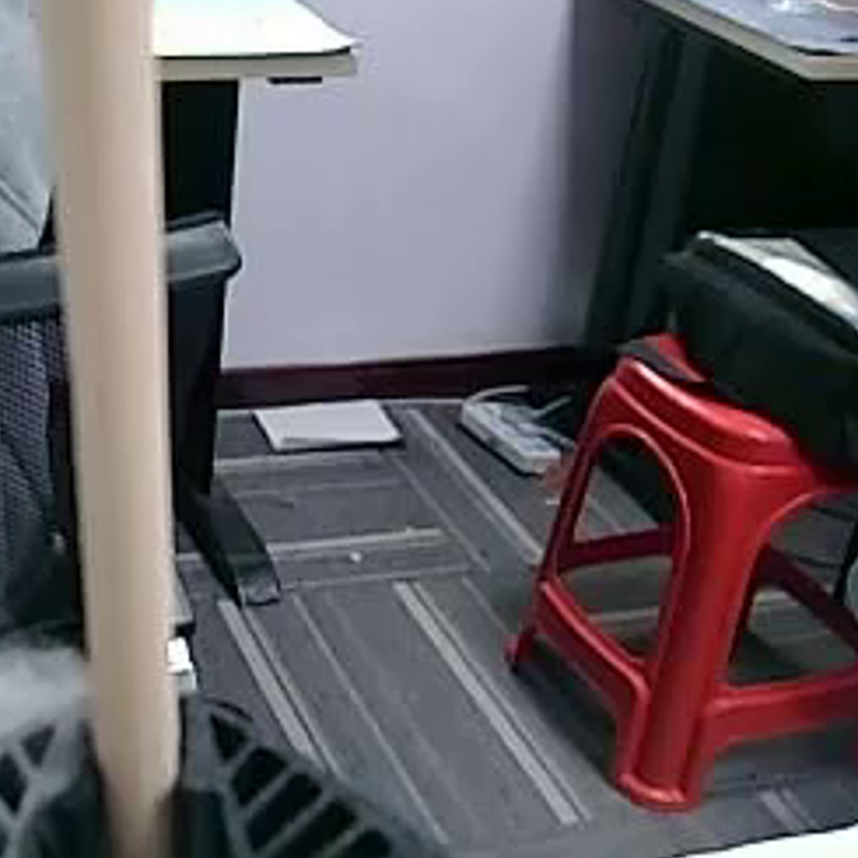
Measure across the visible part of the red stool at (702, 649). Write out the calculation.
Actual size ~ 43.3 cm
Edges: (651, 803), (776, 427)
Apparent size = sqrt((776 - 651)**2 + (803 - 427)**2) = 396 px
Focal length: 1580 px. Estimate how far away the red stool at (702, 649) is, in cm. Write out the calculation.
Distance from the camera = focal length * actual size / apparent size = 1580 * 43.3 / 396 = 172.8 cm
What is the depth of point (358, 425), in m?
2.465
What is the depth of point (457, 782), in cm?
173.6
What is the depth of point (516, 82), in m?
2.415
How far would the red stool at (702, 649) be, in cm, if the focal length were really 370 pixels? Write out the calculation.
Distance from the camera = focal length * actual size / apparent size = 370 * 43.3 / 396 = 40.5 cm
